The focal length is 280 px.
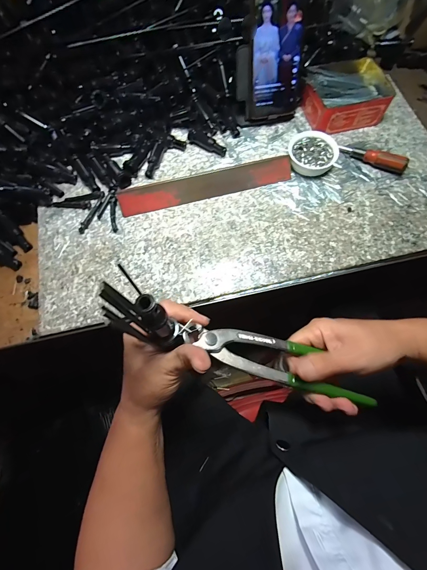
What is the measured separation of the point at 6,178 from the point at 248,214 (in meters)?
0.363

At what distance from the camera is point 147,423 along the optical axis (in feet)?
0.866

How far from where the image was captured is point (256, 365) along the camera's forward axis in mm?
254

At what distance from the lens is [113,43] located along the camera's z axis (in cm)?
45.8

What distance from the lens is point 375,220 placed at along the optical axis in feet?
1.343

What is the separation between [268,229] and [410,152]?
288mm

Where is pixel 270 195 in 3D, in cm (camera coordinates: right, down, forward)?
(8.7, -13.7, 42.7)

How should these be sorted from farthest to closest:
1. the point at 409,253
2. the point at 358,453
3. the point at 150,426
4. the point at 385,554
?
the point at 409,253
the point at 358,453
the point at 150,426
the point at 385,554

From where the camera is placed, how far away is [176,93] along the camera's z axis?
0.450 metres

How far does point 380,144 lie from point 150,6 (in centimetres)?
42.7

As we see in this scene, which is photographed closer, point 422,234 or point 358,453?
point 358,453

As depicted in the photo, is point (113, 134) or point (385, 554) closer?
point (385, 554)

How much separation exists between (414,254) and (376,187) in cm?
12.0

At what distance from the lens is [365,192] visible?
428 mm

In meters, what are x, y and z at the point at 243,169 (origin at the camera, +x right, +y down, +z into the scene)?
(0.045, -0.174, 0.423)

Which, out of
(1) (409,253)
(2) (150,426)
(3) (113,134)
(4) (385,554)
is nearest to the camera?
(4) (385,554)

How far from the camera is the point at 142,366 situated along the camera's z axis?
0.797 ft

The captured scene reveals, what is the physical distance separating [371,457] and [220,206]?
36.4 cm

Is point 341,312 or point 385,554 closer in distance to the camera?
point 385,554

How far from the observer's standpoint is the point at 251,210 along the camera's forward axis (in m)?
0.416

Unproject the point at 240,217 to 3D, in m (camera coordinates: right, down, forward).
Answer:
(0.039, -0.100, 0.412)

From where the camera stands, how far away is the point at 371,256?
1.271 ft

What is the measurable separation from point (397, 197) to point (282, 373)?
1.142 ft
